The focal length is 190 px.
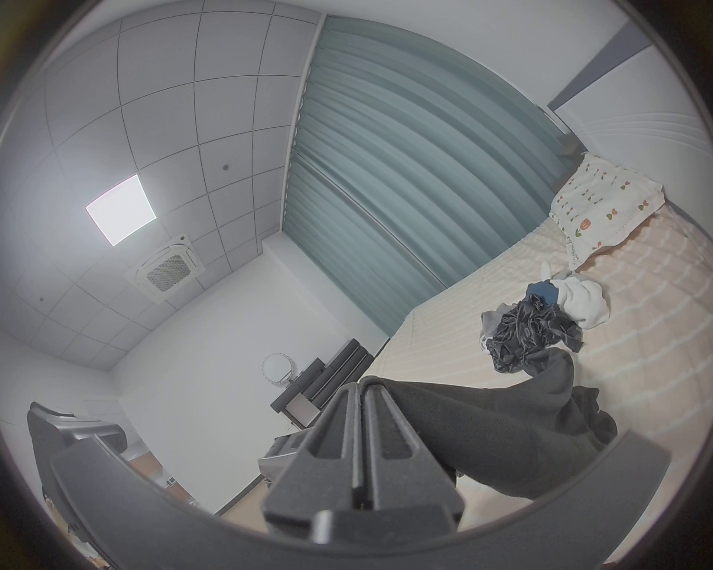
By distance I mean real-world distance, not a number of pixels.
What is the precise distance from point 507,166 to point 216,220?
3137mm

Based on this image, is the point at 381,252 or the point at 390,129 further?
the point at 381,252

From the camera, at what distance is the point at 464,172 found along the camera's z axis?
1250 mm

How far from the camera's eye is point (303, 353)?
3.095 m

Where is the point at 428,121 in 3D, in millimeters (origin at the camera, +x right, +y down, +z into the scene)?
(567, -1274, 1164)

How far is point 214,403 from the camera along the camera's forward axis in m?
2.290

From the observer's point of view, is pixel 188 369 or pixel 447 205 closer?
pixel 447 205

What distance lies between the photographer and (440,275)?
1964mm

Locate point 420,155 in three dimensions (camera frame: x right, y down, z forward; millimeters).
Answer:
(541, -1088, 1383)

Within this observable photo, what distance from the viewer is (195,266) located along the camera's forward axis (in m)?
2.339

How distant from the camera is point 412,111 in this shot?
3.851ft

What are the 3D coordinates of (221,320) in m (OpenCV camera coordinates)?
(-2.288, 0.597, 2.852)

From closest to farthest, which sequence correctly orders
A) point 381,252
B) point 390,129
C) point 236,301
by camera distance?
point 390,129
point 381,252
point 236,301

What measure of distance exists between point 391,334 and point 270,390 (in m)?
2.210

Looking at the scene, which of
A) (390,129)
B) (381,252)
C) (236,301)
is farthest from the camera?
(236,301)

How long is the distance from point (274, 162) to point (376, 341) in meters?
3.158

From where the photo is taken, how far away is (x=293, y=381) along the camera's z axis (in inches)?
100.49

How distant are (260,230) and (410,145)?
271.8 cm

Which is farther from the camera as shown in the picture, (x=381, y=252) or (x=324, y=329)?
(x=324, y=329)

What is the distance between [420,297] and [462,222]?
1077mm

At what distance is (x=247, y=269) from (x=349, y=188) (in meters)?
2.514

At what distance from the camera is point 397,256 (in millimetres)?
2195

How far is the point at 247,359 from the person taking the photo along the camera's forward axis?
9.059ft
